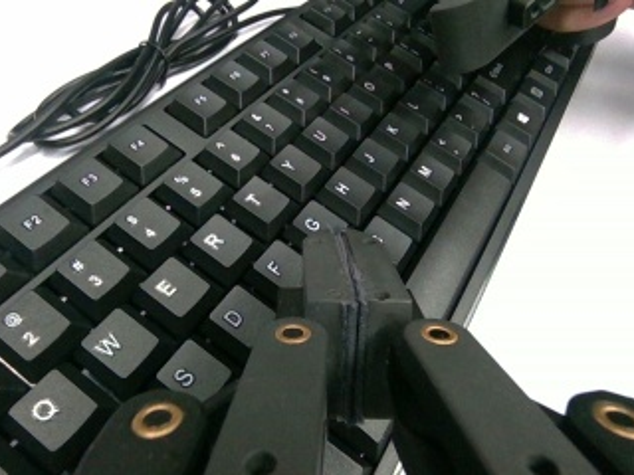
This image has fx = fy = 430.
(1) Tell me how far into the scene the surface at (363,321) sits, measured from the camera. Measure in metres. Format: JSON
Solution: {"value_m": 0.074}
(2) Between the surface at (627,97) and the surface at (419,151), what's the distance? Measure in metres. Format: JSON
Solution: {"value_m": 0.167}
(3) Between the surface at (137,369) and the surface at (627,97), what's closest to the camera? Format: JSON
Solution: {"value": "surface at (137,369)"}
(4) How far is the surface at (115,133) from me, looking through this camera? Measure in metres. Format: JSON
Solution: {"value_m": 0.137}
